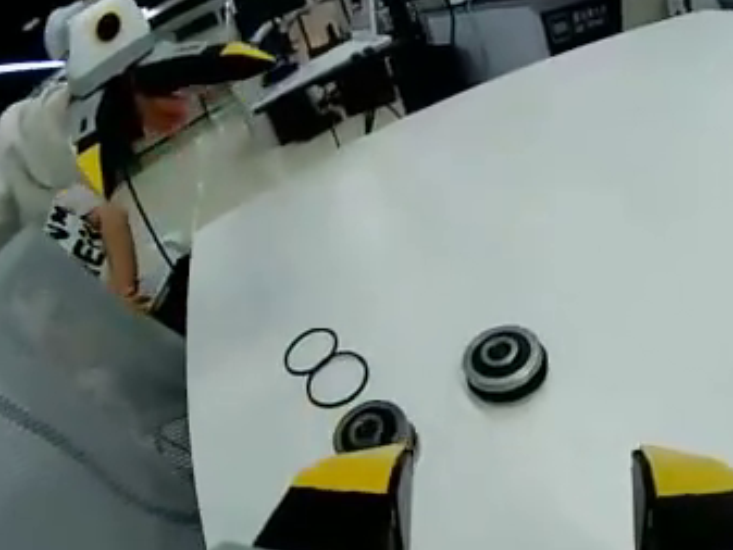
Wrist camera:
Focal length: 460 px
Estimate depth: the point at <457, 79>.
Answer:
~255.5 cm.
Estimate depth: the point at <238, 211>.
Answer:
~63.7 cm.
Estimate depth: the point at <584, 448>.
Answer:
~18.1 cm.
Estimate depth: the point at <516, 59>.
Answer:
~208.0 cm.
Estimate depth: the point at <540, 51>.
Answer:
~191.0 cm.
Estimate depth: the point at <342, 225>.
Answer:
~46.1 cm.
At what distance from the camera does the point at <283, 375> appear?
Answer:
~31.6 cm.
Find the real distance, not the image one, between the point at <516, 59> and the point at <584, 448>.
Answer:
~232.7 cm.
